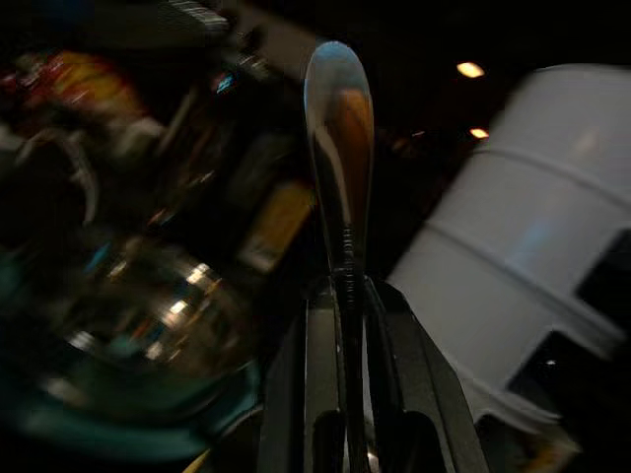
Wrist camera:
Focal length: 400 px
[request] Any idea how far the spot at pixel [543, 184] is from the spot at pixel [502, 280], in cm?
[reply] approx 10.0 centimetres
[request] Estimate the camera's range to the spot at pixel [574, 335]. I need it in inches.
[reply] Approximately 13.9 inches.
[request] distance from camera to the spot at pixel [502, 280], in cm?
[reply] Maybe 37.3 centimetres.
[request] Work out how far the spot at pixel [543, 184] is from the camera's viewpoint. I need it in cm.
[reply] I'd say 37.7 centimetres.
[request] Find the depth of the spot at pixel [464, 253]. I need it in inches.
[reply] Looks like 16.0 inches.
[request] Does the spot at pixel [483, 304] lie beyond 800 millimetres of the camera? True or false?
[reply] false
